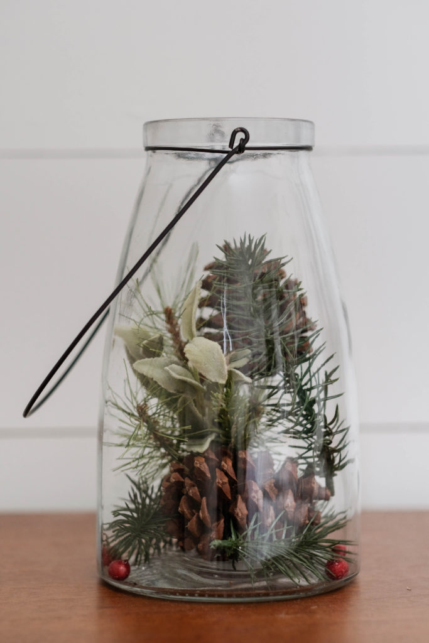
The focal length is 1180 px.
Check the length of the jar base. 12.2 cm
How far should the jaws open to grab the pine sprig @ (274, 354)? 5.5 cm
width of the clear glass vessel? 12.5 cm
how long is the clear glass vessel 24.2 cm
